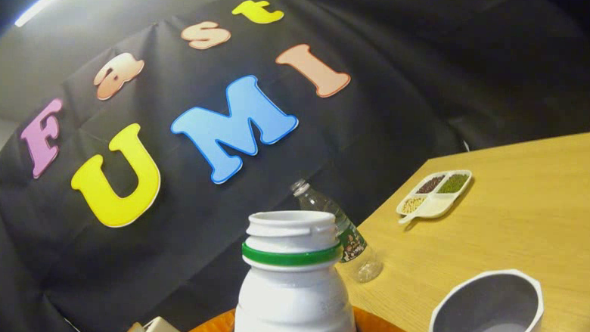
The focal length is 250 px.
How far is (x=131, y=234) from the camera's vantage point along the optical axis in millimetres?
591

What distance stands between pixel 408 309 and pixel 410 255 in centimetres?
12.4

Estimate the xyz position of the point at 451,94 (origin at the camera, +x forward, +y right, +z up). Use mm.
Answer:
(805, 600, 355)

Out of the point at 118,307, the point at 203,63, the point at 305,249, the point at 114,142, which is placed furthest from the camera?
the point at 203,63

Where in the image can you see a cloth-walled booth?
[383, 18]

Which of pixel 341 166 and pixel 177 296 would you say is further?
pixel 341 166

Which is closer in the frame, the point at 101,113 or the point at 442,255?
the point at 442,255

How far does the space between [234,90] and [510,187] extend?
811 millimetres

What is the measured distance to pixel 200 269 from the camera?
59.9cm

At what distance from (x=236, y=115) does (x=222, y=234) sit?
42.0 centimetres

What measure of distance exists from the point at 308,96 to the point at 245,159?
13.11 inches

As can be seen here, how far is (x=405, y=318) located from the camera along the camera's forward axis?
21.2 centimetres

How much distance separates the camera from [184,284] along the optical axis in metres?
0.57

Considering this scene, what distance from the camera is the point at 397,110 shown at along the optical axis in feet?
2.88

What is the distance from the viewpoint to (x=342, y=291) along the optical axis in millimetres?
90

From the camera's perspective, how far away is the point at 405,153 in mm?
833

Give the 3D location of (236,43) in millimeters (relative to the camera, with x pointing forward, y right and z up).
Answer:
(854, -227, 569)

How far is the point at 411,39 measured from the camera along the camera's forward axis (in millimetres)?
772
